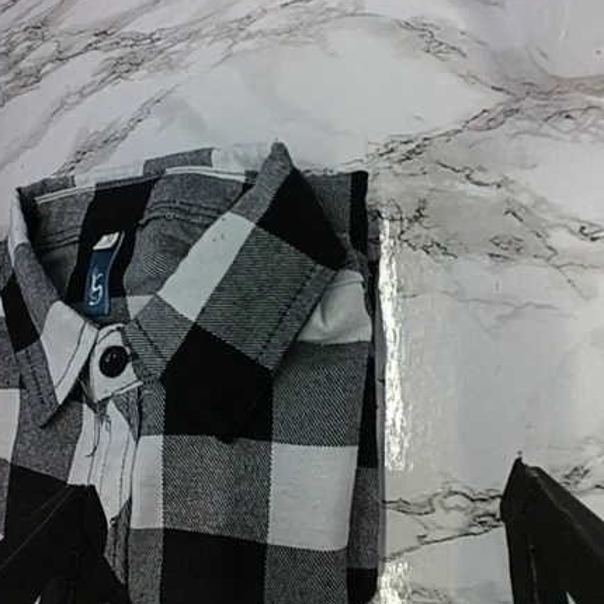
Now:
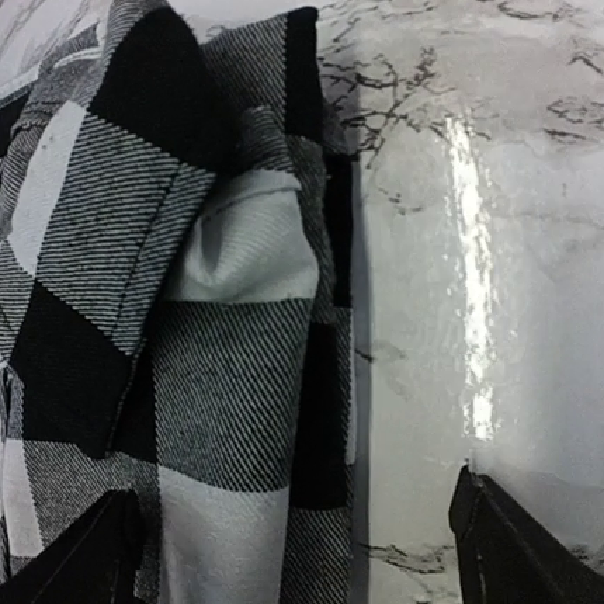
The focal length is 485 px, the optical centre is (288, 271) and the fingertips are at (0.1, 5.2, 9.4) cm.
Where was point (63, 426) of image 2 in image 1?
[204, 420]
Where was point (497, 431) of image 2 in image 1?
[459, 421]
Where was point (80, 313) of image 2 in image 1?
[232, 345]
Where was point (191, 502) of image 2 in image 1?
[301, 460]
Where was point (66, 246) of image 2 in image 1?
[230, 303]
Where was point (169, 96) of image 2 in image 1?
[308, 225]
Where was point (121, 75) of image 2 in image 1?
[279, 207]
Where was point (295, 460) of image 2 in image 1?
[361, 432]
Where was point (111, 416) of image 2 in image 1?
[247, 410]
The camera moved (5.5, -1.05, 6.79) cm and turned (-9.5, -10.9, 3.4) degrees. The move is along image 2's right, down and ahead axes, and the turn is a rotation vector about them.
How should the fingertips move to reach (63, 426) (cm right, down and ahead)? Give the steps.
In image 1: (204, 420)
Lens distortion: too large to triangulate
Depth ~ 9.7 cm
Right of the camera ~ -5.1 cm
Down from the camera ~ 3.5 cm
From the fingertips = (right, down, depth) - fingertips = (-5.1, 3.5, 9.7) - (0.1, 5.2, 9.4) = (-5.2, -1.7, 0.3) cm
Would the fingertips close on that exact spot? no
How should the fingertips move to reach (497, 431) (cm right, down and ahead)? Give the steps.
In image 1: (459, 421)
Lens distortion: large, but it has little effect on this depth
Without the rotation = (459, 421) rotated by (9.5, 10.9, -3.4) degrees = (570, 332)
Parallax in y = 332 - 431 = -99 px
Pixels from centre = 332 - 271 = 61 px
Depth = (focal length * move down - pixels from centre * move ahead) / parallax = (485 * (-1.05) - 61 * 6.79) / (-99) = (-509.25 - 414.19) / (-99) = -923.44 / (-99) = 9.3 cm
Right of the camera ~ 4.5 cm
Down from the camera ~ 3.4 cm
From the fingertips = (right, down, depth) - fingertips = (4.5, 3.4, 9.3) - (0.1, 5.2, 9.4) = (4.4, -1.8, -0.1) cm
Would the fingertips close on that exact spot? maybe
